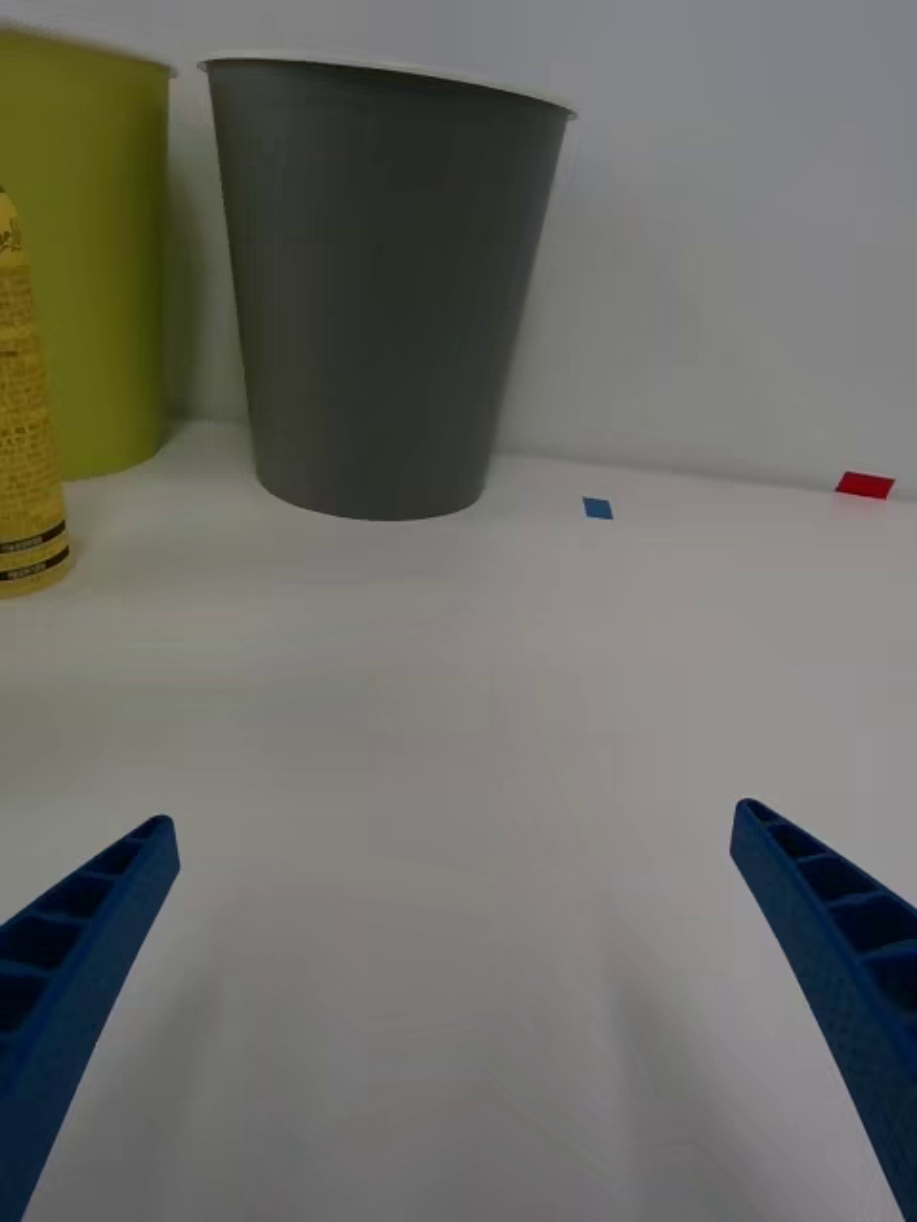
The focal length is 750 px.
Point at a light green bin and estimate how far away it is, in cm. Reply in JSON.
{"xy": [85, 155], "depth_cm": 38.4}
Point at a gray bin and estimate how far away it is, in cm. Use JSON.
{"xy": [381, 264], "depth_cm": 38.2}
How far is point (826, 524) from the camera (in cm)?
55.6
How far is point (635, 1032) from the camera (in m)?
0.193
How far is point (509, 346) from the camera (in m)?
0.461
